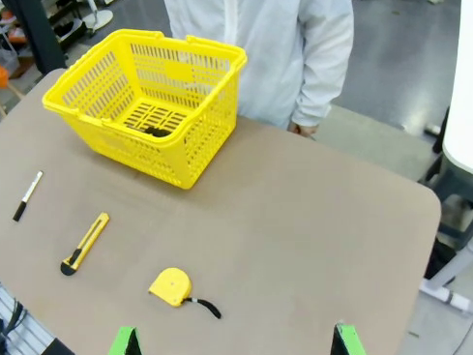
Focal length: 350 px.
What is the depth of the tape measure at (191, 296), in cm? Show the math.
True size ~ 12.2 cm
Edge pixels: (158, 276), (221, 314)
Size in pixels = sqrt((221 - 158)**2 + (314 - 276)**2) = 74 px
Depth = focal length * true size / size in pixels = 350 * 12.2 / 74 = 57.7 cm
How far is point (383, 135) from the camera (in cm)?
183.8
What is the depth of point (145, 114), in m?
0.792
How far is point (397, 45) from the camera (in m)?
2.211
